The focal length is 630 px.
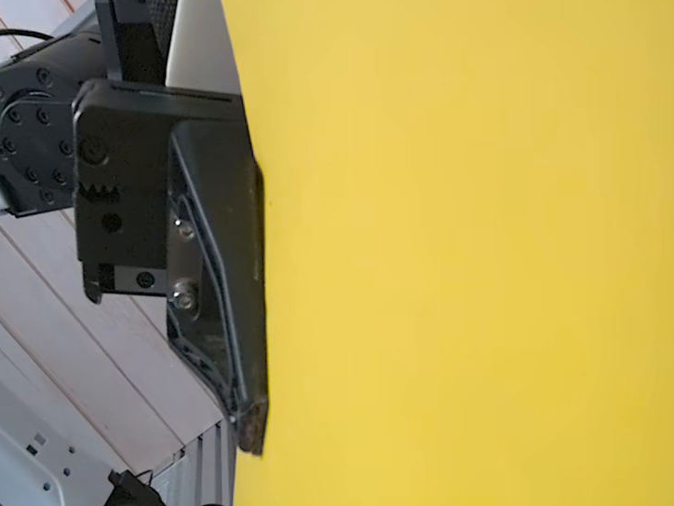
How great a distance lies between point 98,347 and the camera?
0.766m

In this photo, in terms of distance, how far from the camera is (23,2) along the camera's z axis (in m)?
0.642

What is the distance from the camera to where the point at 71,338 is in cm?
75.9

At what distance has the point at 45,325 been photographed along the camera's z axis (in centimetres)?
75.0

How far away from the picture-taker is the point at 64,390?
77.4 cm

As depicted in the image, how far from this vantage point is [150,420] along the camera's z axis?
0.798m

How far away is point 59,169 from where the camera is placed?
0.870 ft

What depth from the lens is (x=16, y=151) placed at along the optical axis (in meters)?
0.269
